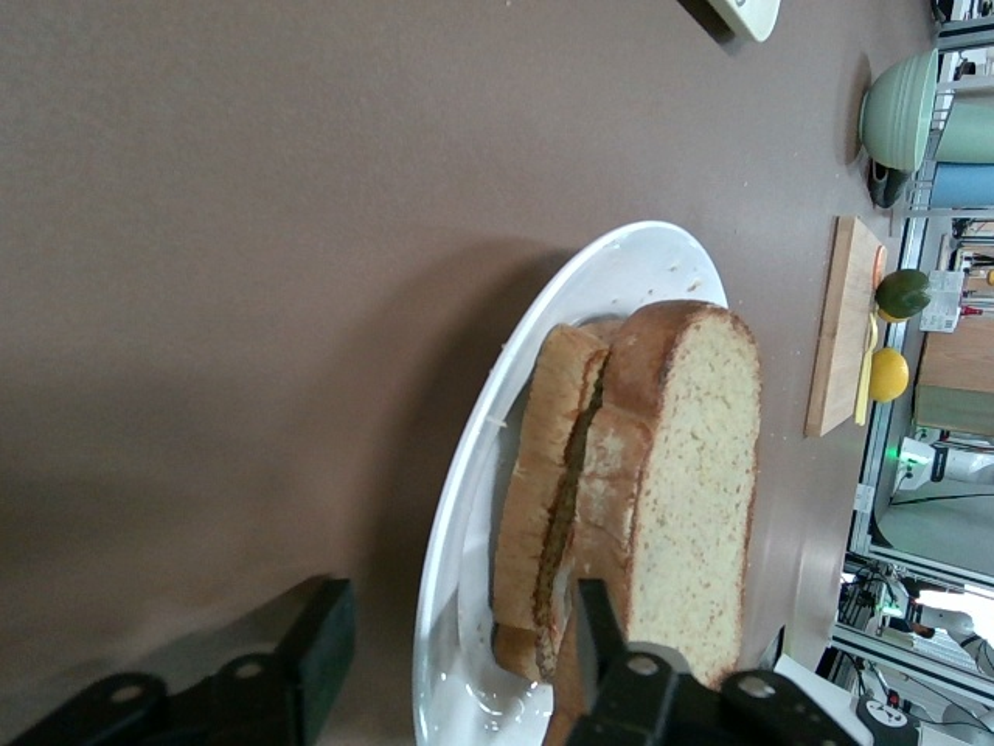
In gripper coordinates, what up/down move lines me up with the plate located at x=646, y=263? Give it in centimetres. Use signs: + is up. 9.8
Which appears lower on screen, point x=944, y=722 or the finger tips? point x=944, y=722
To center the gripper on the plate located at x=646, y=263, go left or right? right
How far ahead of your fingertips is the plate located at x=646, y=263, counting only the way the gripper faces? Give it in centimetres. 5.1
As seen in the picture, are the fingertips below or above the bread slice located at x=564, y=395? below
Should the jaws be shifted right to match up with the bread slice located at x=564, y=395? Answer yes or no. yes
